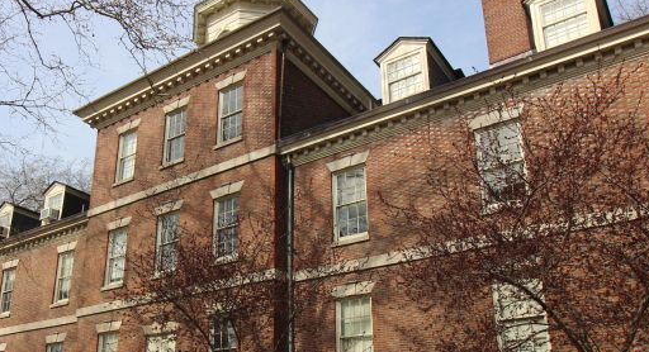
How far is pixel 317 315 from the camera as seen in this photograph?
1512cm

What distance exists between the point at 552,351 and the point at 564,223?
8.63 feet

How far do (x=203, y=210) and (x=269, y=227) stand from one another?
10.2 feet

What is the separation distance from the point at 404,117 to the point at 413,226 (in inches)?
132

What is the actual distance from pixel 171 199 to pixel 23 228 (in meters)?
13.9

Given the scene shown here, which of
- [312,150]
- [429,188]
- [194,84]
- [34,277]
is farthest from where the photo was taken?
[34,277]

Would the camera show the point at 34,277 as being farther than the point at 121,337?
Yes

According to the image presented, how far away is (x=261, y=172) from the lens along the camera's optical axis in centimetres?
1750

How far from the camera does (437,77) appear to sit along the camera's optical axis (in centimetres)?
1861

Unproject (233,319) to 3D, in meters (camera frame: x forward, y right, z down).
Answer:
(12.61, -1.91, 3.02)

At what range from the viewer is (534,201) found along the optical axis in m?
9.34

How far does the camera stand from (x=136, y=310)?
16.0 meters

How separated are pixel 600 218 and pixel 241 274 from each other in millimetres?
6968

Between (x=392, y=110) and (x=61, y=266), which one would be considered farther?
(x=61, y=266)

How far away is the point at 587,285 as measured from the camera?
8884mm

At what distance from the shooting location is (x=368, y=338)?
14.4 m

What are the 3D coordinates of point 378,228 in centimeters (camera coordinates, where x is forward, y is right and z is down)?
(1528, 127, 131)

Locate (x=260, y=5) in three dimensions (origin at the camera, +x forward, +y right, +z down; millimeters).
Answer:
(23735, -2470, -6267)

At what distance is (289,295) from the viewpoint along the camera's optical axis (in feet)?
50.0

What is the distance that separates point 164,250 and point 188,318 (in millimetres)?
5011

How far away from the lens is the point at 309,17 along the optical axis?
2316 centimetres

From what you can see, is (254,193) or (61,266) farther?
(61,266)

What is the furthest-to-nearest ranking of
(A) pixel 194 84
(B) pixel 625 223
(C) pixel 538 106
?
(A) pixel 194 84 > (C) pixel 538 106 > (B) pixel 625 223
